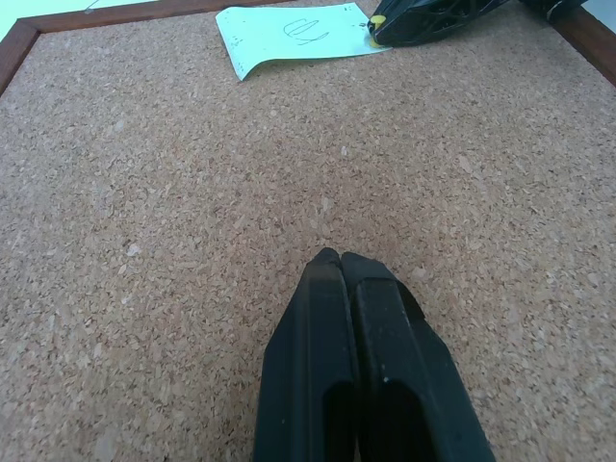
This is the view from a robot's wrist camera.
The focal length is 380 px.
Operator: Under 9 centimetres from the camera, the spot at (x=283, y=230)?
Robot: nope
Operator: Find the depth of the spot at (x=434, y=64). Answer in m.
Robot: Roughly 0.161 metres.
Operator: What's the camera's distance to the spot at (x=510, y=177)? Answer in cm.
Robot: The camera is 12.0 centimetres from the spot at (x=510, y=177).
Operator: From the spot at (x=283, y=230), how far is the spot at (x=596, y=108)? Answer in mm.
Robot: About 123 millimetres.
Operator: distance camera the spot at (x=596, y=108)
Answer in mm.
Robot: About 137 millimetres from the camera.
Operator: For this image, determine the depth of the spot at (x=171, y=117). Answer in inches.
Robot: Close to 6.0 inches.
